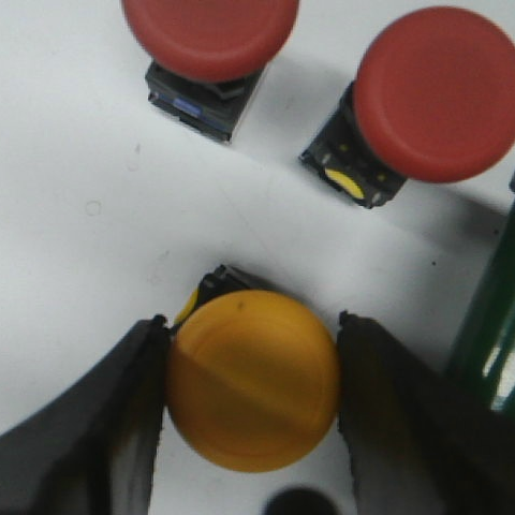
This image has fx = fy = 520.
Question: If a crop box centered on the yellow button at (253, 378) were slid until it was centered on the red button at (441, 90), would it slide left or right?
Answer: right

Question: To crop the yellow button at (253, 378) out of the photo while keeping the red button at (441, 90), which edge should you trim from: top or bottom?
Answer: bottom

Question: Using top-left origin pixel coordinates, which of the red button at (441, 90) or the yellow button at (253, 378) has the minimum vertical coordinate?
Answer: the red button

Question: If the photo were rotated 180 degrees, would the red button at (441, 90) be to the left or right of the yellow button at (253, 378)?
Answer: left

